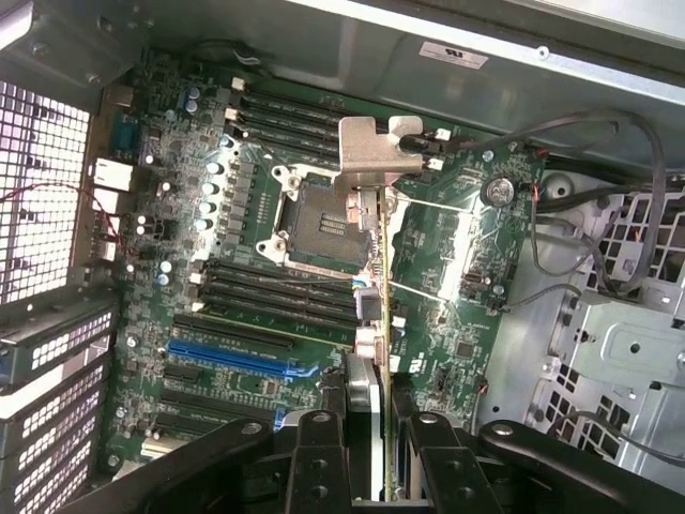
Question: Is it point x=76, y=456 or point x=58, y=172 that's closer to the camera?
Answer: Point x=58, y=172.

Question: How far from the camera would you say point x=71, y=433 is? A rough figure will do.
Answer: 28 centimeters.

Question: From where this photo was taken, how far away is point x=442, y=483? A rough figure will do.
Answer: 7 centimeters.

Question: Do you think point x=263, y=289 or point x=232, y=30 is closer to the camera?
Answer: Point x=232, y=30.

